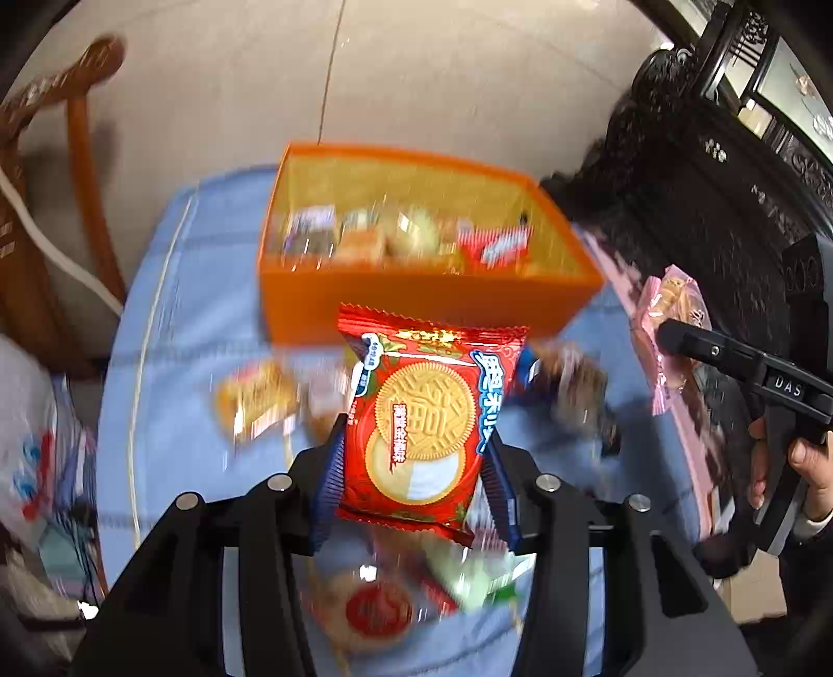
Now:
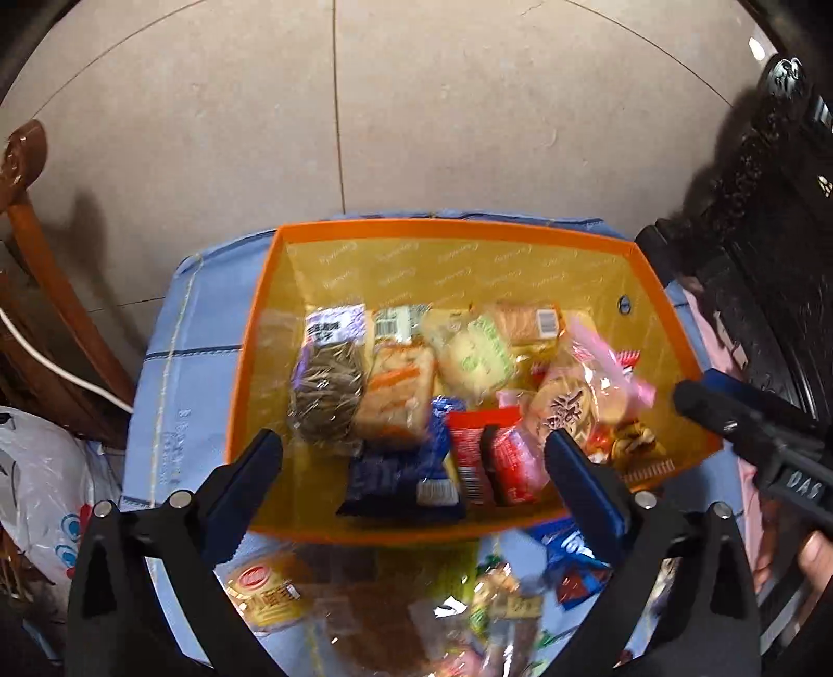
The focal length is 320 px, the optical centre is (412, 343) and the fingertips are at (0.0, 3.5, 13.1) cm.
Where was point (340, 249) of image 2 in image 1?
[325, 164]
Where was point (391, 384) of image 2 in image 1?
[357, 243]
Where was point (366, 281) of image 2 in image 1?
[338, 192]
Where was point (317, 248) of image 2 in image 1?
[310, 162]
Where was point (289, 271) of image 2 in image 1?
[287, 178]
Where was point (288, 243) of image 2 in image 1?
[292, 156]
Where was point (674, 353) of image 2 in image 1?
[571, 254]
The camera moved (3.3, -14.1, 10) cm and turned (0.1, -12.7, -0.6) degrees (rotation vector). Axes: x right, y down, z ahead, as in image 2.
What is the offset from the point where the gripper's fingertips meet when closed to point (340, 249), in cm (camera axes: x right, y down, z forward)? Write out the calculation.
Same point in image 1: (325, 164)
Lens distortion: too large to triangulate
Estimated depth ≈ 25.4 cm
Right of the camera ≈ -6.0 cm
Down from the camera ≈ -7.8 cm
From the fingertips = (right, down, depth) - fingertips = (-6.0, -7.8, 25.4) - (0.0, 3.5, 13.1) = (-6.0, -11.3, 12.3) cm
Would closing now pinch that exact spot? no
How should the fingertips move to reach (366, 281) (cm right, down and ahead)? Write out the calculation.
Same point in image 1: (338, 192)
Lens distortion: too large to triangulate
Estimated depth ≈ 29.0 cm
Right of the camera = (x - centre x) * depth / focal length = (366 - 412) * 29.0 / 320 = -4.2 cm
Down from the camera = (y - centre y) * depth / focal length = (281 - 343) * 29.0 / 320 = -5.6 cm
From the fingertips = (right, down, depth) - fingertips = (-4.2, -5.6, 29.0) - (0.0, 3.5, 13.1) = (-4.2, -9.1, 15.9) cm
Would closing now pinch that exact spot? no
